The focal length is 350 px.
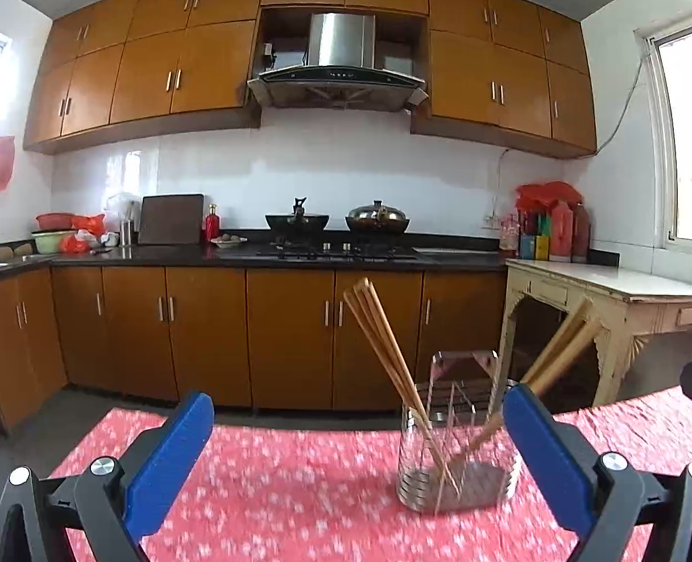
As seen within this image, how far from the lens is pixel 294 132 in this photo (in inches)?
72.23

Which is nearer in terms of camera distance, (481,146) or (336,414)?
(336,414)

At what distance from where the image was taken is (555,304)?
1.040m

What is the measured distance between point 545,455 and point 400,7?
200.0 centimetres

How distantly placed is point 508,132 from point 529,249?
0.682 metres

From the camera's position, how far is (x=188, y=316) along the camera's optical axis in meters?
1.406

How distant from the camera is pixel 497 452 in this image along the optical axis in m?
0.315

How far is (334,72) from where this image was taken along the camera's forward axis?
1389mm

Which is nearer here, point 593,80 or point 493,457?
point 493,457

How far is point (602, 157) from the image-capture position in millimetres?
1549

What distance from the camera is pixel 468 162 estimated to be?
6.289 feet

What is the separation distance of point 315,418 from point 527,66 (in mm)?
2159

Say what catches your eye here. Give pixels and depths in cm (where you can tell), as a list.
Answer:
- red floral cloth [304,534]: 27.5 cm
- wire utensil holder [455,466]

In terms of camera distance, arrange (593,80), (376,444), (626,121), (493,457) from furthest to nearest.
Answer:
(593,80)
(626,121)
(376,444)
(493,457)

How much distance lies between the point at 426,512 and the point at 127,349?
5.191ft

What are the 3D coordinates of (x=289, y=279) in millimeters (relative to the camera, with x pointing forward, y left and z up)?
(1409, 227, 5)

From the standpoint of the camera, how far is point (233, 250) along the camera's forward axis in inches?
62.99

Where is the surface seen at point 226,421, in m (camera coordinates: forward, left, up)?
(1.436, 0.546, -0.634)
